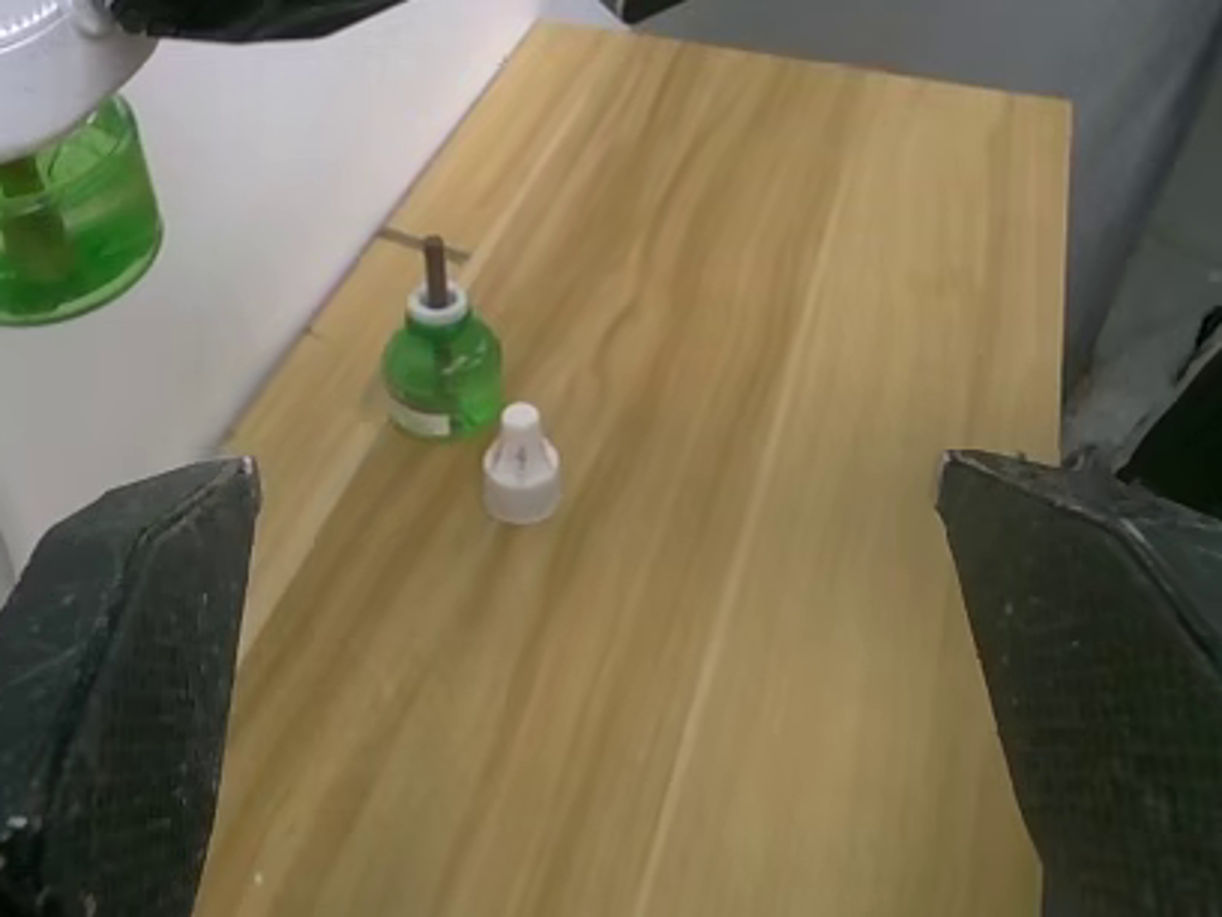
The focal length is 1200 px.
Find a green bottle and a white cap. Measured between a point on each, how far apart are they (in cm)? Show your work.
Green bottle: pixel (441, 358), depth: about 42.7 cm
White cap: pixel (522, 462), depth: about 40.4 cm
Gap in the image plane: about 4.6 cm
Depth gap = 42.7 - 40.4 = 2.3 cm
Distance = sqrt(gap in the image plane^2 + depth gap^2) = sqrt(4.6^2 + 2.3^2) = 5.1 cm
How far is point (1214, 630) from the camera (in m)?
0.068
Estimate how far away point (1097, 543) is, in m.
0.078
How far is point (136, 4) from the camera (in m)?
0.167
